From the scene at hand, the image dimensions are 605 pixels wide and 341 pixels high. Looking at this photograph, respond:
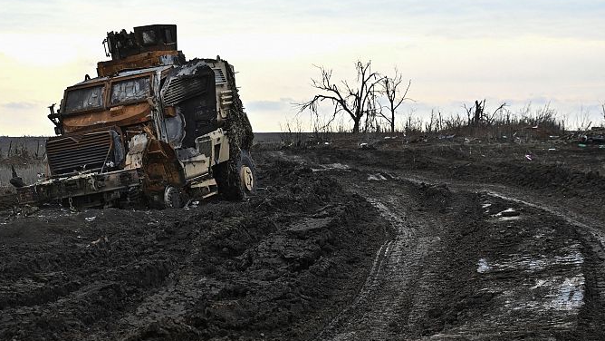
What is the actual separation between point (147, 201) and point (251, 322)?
7872 mm

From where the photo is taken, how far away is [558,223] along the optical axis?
476 inches

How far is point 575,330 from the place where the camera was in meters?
6.55

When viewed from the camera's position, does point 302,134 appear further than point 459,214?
Yes

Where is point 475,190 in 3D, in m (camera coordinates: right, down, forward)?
(3.56, 0.42, 17.17)

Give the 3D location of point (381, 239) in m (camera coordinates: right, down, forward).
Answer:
(1.15, 1.01, 12.02)

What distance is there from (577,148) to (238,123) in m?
13.2

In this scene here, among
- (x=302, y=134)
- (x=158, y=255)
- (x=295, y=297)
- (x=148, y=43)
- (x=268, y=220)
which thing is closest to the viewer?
(x=295, y=297)

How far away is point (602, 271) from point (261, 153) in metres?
22.7

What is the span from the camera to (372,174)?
70.9 ft

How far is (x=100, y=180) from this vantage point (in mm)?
13866

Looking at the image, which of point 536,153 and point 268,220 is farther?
point 536,153

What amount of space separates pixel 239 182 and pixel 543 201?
5.95 m

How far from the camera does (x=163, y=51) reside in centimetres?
1733

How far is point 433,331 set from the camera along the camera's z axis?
6972 millimetres

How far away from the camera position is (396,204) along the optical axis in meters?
16.1

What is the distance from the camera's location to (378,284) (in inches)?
354

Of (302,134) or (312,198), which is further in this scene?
(302,134)

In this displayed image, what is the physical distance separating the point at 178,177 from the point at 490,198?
5.80 metres

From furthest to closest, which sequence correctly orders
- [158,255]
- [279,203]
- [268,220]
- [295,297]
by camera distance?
[279,203]
[268,220]
[158,255]
[295,297]

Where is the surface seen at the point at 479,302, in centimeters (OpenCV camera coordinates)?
(166, 124, 782)

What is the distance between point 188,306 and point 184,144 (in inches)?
323

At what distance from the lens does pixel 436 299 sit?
823cm
